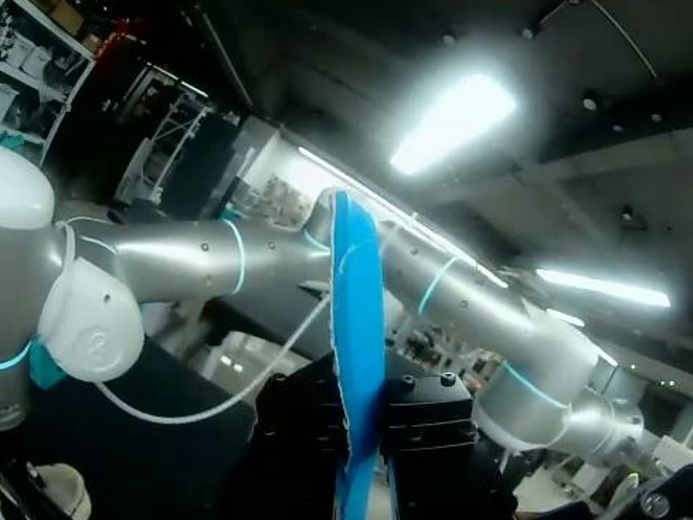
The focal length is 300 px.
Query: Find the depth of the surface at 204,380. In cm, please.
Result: 68
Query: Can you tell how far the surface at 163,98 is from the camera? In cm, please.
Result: 339
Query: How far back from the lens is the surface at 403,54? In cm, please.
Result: 240
